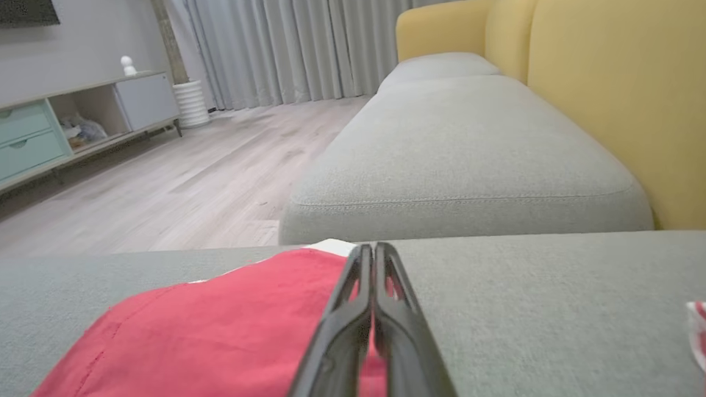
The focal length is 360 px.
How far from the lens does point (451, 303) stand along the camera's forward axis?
0.806ft

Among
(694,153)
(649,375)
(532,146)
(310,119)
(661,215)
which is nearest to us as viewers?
(649,375)

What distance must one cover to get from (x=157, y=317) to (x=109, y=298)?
17.3 centimetres

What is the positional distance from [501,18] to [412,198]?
160.7cm

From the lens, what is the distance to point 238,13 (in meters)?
3.510

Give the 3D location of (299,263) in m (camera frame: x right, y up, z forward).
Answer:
(-0.031, -0.039, 0.214)

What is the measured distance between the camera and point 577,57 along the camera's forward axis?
822mm

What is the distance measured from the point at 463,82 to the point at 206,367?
48.74 inches

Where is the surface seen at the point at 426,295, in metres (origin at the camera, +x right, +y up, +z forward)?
(0.054, -0.071, 0.258)

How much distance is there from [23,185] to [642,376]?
2875mm

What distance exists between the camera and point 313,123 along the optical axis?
107.89 inches

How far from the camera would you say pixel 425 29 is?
2.608 m

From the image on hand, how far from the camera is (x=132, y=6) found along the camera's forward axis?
2943mm

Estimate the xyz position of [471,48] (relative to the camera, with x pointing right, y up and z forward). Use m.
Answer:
(0.791, 1.004, 2.465)

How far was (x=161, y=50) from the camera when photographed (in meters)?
3.223

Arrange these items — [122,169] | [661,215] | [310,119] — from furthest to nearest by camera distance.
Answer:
[310,119]
[122,169]
[661,215]

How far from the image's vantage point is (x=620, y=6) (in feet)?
2.060

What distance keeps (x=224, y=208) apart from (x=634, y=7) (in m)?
1.360

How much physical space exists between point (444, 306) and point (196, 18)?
409.3 centimetres

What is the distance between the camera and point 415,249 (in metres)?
0.335

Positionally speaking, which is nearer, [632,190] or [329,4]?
[632,190]

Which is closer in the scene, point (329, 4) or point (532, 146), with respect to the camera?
point (532, 146)
